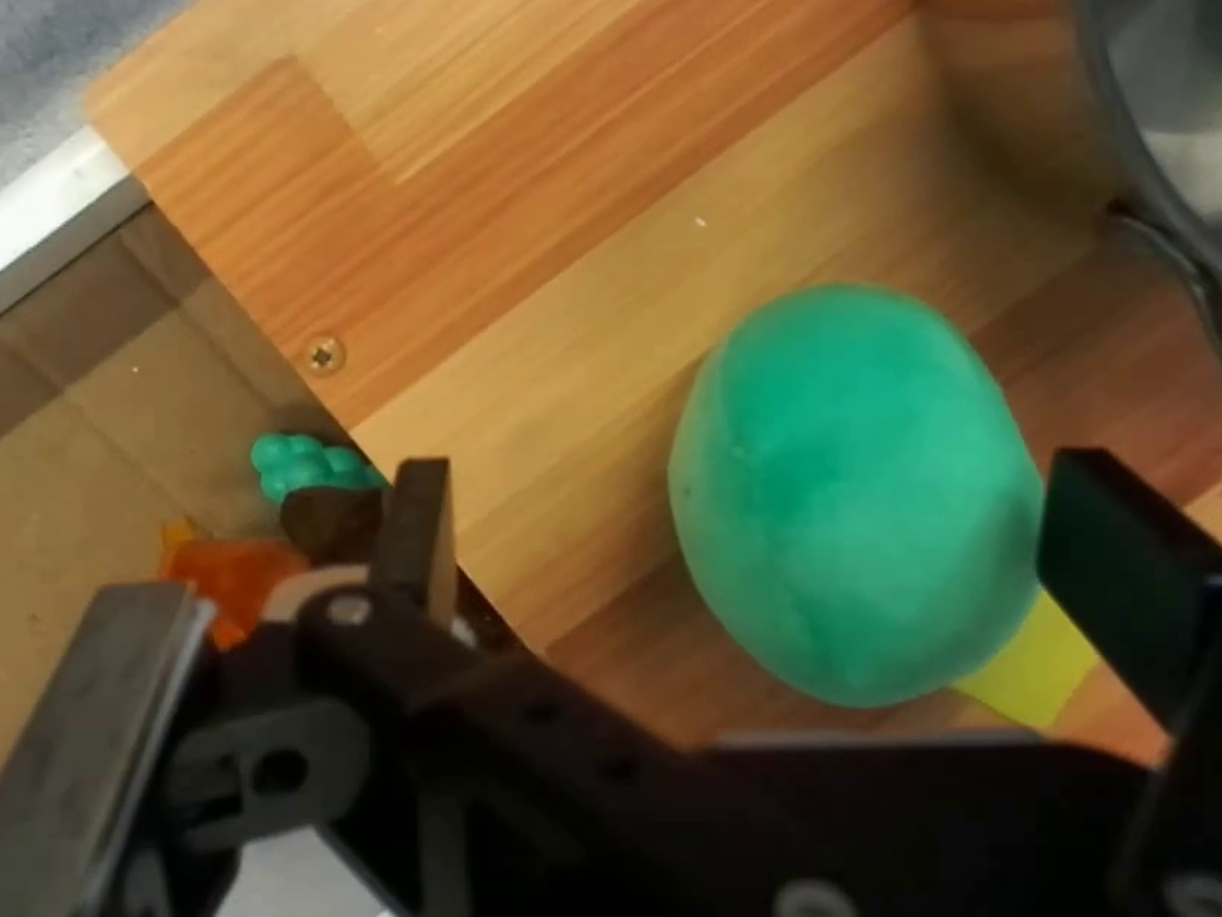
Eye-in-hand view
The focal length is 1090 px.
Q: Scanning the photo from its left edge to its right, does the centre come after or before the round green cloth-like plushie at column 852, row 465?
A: before
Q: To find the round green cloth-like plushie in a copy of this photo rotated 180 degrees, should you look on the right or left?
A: left
